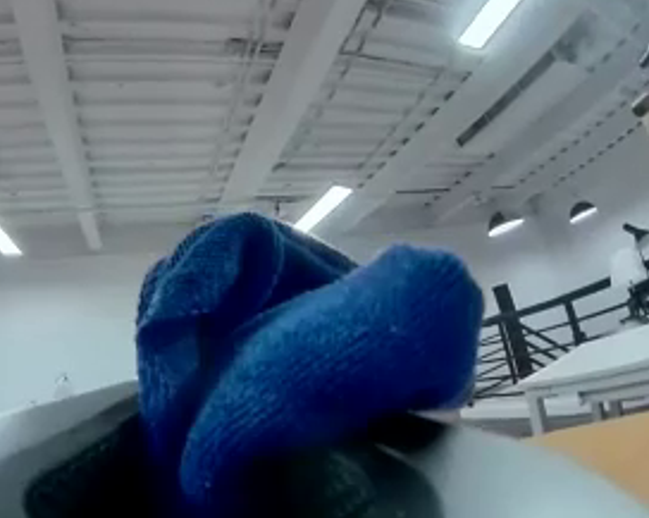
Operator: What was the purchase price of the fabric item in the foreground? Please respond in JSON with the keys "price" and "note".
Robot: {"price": null, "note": "The purchase price cannot be determined from the photo."}
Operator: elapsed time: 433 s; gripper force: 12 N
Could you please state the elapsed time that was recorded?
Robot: The recorded elapsed time is 433 s.
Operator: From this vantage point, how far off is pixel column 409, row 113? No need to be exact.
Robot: about 3.3 m
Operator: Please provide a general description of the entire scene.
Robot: A bundled blue cloth occupies the foreground, with dark shapes beneath it that may belong to a gripper. Behind it is a bright indoor space with white walls and a white ceiling with exposed beams and elongated light fixtures. A dark railing and a white table are visible on the right side.
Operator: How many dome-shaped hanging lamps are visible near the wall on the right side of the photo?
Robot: Two dome-shaped hanging lamps are visible there.
